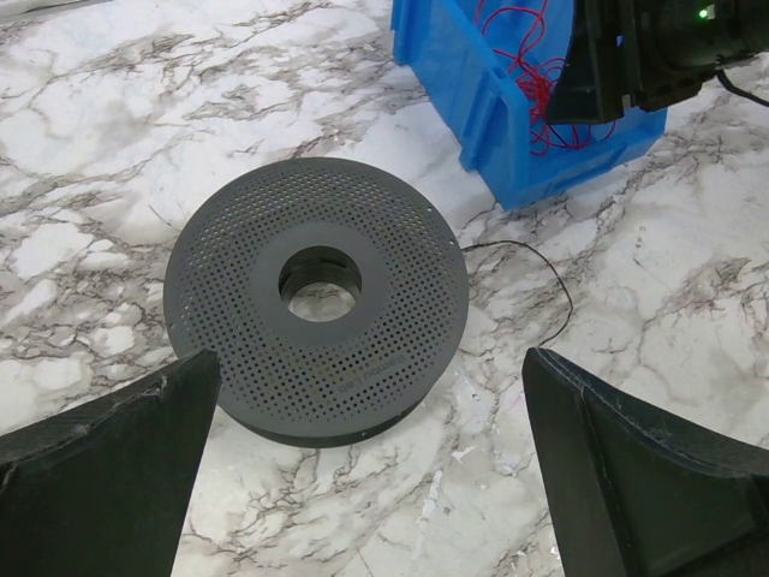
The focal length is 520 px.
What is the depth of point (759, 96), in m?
0.55
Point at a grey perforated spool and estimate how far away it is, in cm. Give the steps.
Location: (317, 219)
Edge pixels: (227, 185), (411, 408)
Span in pixels = √((411 - 227)² + (408 - 185)²) = 289 px
Physical span ≈ 19.9 cm
Distance from the camera = focal length × physical span / span in pixels = 520 × 19.9 / 289 = 35.8 cm
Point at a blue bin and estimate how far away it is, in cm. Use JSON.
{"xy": [441, 45], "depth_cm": 43.0}
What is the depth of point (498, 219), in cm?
45.6
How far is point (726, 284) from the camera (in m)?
0.46
